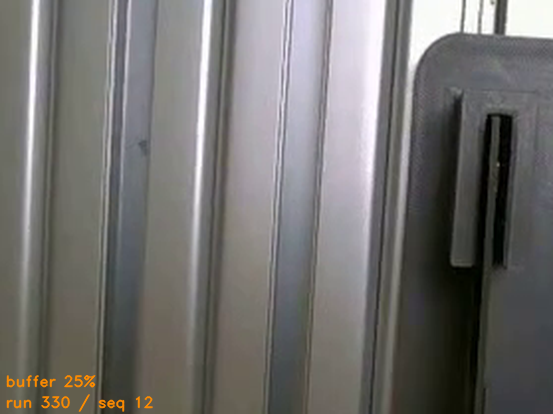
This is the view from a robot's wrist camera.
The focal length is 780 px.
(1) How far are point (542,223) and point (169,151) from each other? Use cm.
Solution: 8.7
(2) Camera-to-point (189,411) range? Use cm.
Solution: 18.9
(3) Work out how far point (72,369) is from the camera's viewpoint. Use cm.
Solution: 19.3
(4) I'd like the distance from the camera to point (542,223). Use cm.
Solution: 16.7
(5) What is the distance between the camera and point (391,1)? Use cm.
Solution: 18.0
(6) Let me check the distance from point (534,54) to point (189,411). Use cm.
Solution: 11.5
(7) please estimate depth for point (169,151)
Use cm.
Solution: 18.9
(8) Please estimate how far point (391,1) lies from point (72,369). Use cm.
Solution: 11.5
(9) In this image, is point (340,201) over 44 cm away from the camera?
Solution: no
